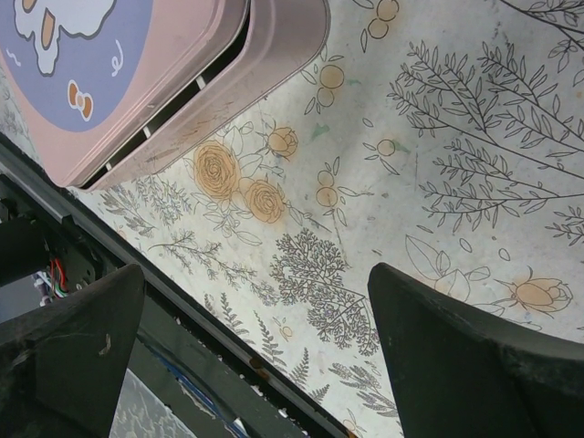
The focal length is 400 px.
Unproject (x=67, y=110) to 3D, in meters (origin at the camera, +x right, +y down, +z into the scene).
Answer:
(-0.123, -0.059, 0.205)

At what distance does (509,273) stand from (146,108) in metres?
0.176

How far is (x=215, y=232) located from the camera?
0.272m

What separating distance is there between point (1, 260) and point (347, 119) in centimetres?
36.3

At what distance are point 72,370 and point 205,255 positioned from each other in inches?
7.78

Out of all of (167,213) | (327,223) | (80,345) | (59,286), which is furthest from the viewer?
(59,286)

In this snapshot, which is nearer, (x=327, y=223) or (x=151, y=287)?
(x=327, y=223)

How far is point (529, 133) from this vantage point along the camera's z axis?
0.524 ft

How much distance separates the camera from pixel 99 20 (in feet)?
0.565

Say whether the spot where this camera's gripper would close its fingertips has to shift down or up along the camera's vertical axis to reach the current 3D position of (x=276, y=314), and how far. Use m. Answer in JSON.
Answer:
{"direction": "down", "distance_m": 0.044}

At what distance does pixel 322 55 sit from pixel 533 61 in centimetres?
8.7

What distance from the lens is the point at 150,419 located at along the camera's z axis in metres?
0.420

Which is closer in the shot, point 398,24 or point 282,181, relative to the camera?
point 398,24

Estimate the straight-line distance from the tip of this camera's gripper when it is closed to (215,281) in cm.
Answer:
14.9

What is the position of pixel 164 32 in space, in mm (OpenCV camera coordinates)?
(-50, -73, 151)

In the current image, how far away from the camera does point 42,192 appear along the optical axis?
0.404m

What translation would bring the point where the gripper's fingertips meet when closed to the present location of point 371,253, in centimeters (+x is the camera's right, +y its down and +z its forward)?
(5.5, -0.2, 6.4)

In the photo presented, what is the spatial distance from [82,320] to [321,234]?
0.150 m

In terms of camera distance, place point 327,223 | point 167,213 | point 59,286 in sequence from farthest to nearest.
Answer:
point 59,286, point 167,213, point 327,223

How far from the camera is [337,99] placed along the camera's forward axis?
0.641ft

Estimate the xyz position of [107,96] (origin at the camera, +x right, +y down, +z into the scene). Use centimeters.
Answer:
(-8.9, -5.9, 18.2)

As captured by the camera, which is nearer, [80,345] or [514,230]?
[80,345]

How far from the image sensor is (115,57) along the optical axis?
0.566 ft

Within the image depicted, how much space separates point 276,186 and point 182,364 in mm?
215

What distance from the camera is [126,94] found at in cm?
17.4

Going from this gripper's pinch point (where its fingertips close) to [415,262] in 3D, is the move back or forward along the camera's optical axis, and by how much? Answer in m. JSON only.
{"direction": "forward", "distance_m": 0.053}

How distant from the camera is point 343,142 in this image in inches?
7.91
